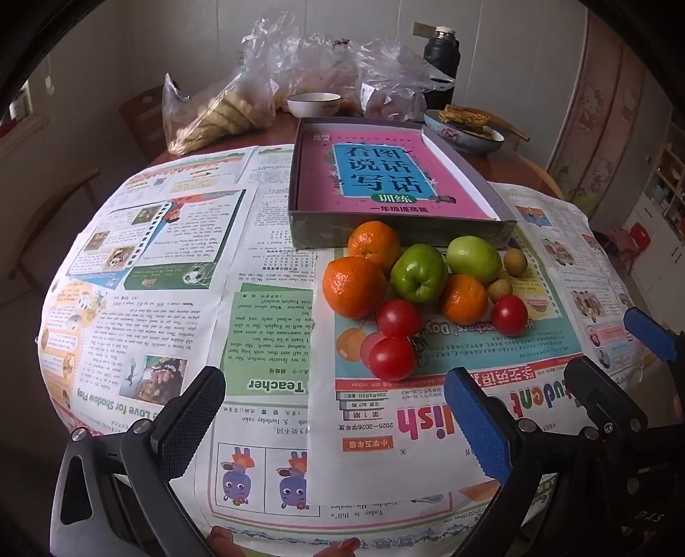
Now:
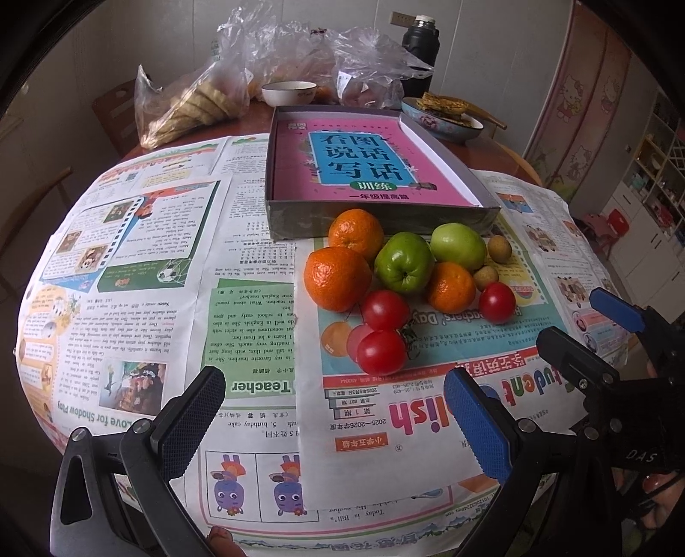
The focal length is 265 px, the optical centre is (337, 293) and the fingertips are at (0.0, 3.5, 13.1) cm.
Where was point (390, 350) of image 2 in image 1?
[400, 356]
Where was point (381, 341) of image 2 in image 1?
[392, 347]
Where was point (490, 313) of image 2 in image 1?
[502, 325]
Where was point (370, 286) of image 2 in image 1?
[385, 295]
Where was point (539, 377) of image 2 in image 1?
[549, 390]
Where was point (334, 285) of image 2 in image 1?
[350, 293]
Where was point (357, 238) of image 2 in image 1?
[375, 249]
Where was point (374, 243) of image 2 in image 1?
[391, 254]
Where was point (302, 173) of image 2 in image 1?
[325, 184]
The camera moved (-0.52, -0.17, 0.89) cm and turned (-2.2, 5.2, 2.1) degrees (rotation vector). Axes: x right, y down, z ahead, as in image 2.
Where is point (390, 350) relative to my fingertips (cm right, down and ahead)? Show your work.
Match in image 1: (400, 356)
Lens distortion: small
Corrected for the turn = (400, 356) rotated by (2.2, -5.2, -2.1) degrees = (377, 342)
Disparity in x = 377 − 390 = -13 px
Pixels from centre = 377 − 337 = 40 px
Depth = (focal length × move right − pixels from centre × move ahead) / disparity = (265 × (-0.52) − 40 × 0.89) / (-13) = (-137.8 − 35.6) / (-13) = -173.4 / (-13) = 13.3 cm
Right of the camera ≈ 2.8 cm
Down from the camera ≈ 3.0 cm
Offset = (right, down, depth) − fingertips = (2.8, 3.0, 13.3) − (0.0, 3.5, 13.1) = (2.8, -0.5, 0.2) cm
Between the fingers? maybe
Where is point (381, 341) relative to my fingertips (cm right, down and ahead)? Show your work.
Match in image 1: (392, 347)
Lens distortion: too large to triangulate
Depth ≈ 14.2 cm
Right of the camera = (x − centre x) × depth / focal length = (381 − 337) × 14.2 / 265 = 2.4 cm
Down from the camera = (y − centre y) × depth / focal length = (341 − 293) × 14.2 / 265 = 2.6 cm
Offset = (right, down, depth) − fingertips = (2.4, 2.6, 14.2) − (0.0, 3.5, 13.1) = (2.4, -0.9, 1.1) cm
Between the fingers? maybe
